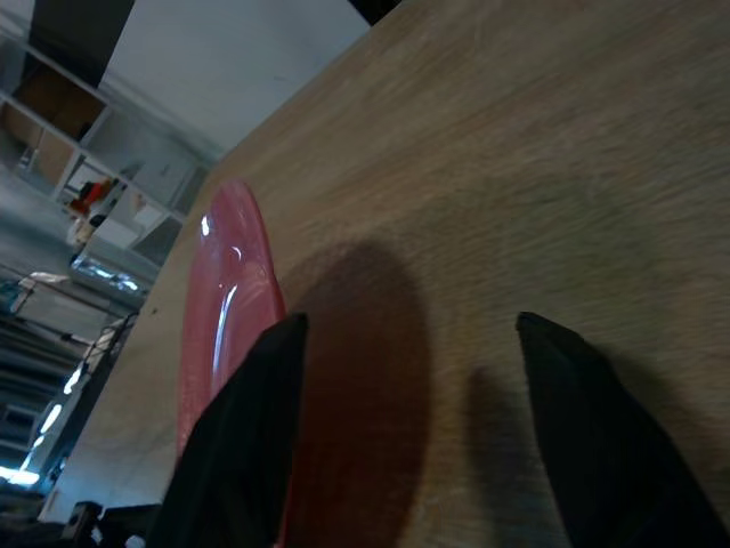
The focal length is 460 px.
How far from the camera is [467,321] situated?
0.177 meters

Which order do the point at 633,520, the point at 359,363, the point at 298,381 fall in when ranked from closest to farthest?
the point at 633,520 < the point at 298,381 < the point at 359,363

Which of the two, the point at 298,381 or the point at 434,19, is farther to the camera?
the point at 434,19

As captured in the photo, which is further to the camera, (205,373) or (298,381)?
(205,373)

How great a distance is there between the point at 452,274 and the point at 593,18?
137 mm

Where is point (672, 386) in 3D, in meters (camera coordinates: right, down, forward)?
(0.077, 0.031, 0.115)

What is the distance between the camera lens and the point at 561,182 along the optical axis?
177 mm

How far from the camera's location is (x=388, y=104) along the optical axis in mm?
351

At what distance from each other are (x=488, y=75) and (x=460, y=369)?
0.174 meters

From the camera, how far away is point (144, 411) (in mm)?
429

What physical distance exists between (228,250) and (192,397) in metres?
0.085

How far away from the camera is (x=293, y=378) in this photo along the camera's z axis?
89 mm

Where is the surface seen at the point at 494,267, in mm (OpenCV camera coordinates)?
(51, 1, 181)

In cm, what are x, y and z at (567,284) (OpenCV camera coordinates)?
(6.8, 0.7, 15.2)

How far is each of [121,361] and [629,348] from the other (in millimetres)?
628

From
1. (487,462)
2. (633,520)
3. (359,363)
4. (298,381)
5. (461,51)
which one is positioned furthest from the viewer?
(461,51)

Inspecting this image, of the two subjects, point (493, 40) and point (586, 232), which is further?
point (493, 40)

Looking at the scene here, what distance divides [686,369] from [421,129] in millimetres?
211

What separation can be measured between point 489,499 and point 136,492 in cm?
32.0

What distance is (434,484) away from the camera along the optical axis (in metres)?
0.150

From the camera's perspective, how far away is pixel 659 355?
12.0cm

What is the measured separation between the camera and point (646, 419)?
7.2 centimetres

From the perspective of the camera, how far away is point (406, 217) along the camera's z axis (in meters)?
0.250
